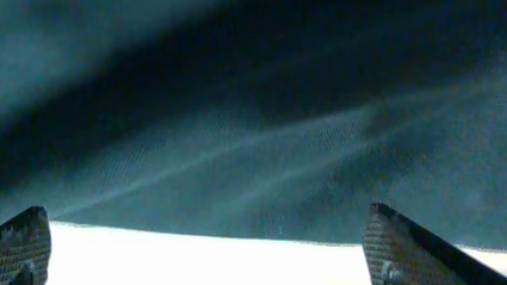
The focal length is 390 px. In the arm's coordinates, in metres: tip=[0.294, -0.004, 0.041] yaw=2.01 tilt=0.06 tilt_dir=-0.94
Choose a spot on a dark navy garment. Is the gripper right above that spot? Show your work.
Dark navy garment: at (224, 60)
Where the gripper would land: (213, 126)
Gap right in the image ≈ 0.003 m
Gap up in the image ≈ 0.026 m
Image right, in the arm's axes = (cos(yaw), sin(yaw)) = (cos(2.01), sin(2.01)) = (-0.425, 0.905)
Image up, in the arm's axes = (-sin(yaw), cos(yaw)) = (-0.905, -0.425)
Move = gap right × image right + gap up × image up = 0.003 × (-0.425, 0.905) + 0.026 × (-0.905, -0.425) = (-0.025, -0.008) m
Goal = tip + move = (0.294, -0.004) + (-0.025, -0.008) = (0.269, -0.012) m
Length of the move = √((-0.025)² + (-0.008)²) = 0.026 m
Lined up (within 0.02 m)? 0.026 ≥ 0.02, so no
